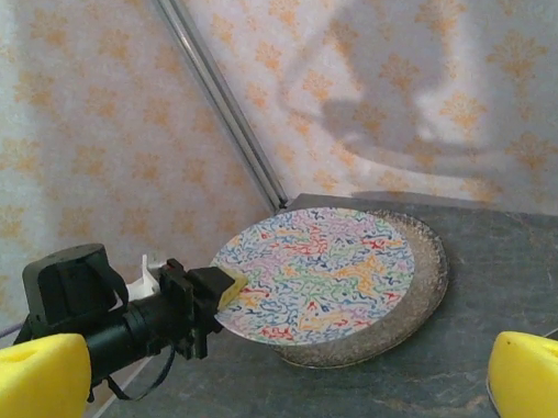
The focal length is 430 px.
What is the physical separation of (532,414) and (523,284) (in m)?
0.468

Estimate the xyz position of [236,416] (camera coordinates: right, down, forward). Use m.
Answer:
(-0.050, 0.247, 0.520)

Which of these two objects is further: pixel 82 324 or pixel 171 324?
pixel 171 324

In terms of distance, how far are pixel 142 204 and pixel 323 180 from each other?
1.059 ft

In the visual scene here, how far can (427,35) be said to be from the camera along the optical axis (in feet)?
1.611

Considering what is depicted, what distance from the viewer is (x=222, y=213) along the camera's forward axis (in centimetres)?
83.4

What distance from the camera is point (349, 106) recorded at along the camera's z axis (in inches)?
25.15

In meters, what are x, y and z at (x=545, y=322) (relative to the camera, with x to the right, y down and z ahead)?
(0.276, 0.117, 0.440)

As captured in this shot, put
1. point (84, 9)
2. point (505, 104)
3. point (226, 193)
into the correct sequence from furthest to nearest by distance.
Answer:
point (226, 193) → point (84, 9) → point (505, 104)

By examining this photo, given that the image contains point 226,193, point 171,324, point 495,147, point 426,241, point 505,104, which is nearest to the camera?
point 171,324

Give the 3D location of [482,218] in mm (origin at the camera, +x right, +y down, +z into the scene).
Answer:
(284, 14, 591)

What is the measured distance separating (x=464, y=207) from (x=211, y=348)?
1.386 feet

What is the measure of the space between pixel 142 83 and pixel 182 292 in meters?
0.411

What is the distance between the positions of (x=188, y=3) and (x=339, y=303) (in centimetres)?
54.9

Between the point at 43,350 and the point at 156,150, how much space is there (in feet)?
2.223

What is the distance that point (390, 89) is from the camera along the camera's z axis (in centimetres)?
57.3

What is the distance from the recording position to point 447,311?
0.502m

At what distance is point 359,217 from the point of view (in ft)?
1.785

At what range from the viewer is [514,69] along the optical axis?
1.497 feet

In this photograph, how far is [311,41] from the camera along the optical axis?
600mm

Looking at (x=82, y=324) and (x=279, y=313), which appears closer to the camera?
(x=82, y=324)

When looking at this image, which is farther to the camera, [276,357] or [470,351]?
[276,357]

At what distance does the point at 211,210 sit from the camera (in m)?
0.815
